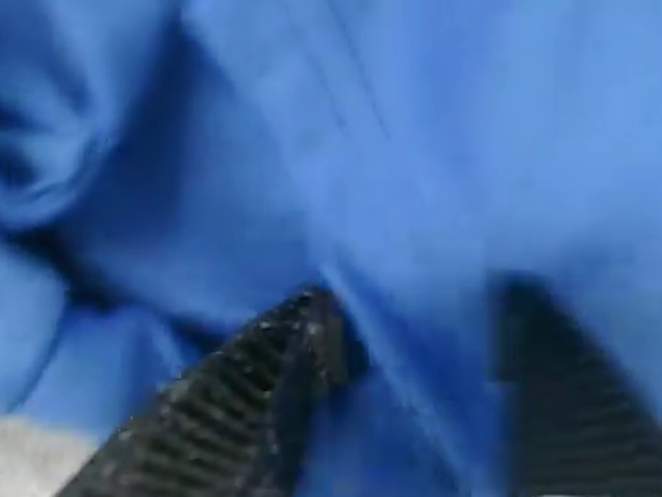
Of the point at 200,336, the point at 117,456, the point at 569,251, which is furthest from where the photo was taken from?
the point at 200,336

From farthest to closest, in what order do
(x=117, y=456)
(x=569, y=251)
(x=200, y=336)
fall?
(x=200, y=336), (x=569, y=251), (x=117, y=456)

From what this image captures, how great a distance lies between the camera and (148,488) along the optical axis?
3.48 inches

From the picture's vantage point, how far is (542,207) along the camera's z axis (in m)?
0.114

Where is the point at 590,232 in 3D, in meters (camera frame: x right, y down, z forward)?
(0.042, -0.003, 0.114)

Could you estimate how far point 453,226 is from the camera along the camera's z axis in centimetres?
12.0

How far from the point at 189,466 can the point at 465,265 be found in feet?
0.182

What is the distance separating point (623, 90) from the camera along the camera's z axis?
4.10 inches

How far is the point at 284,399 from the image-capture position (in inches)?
4.21

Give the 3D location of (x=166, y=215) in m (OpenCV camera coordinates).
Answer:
(-0.030, -0.006, 0.131)

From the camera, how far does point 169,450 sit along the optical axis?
3.71 inches

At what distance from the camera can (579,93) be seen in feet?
0.347

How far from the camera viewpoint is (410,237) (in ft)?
0.400

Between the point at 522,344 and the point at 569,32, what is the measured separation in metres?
0.048

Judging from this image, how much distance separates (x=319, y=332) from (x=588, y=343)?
0.044m

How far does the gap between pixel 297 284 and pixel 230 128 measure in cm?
3.1

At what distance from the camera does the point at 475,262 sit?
0.121 m

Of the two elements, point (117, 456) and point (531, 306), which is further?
point (531, 306)

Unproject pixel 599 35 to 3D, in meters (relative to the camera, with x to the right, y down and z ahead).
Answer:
(0.040, -0.031, 0.102)

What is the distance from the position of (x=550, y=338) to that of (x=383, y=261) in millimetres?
31

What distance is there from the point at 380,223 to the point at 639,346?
0.049 metres

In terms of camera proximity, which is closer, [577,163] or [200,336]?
[577,163]
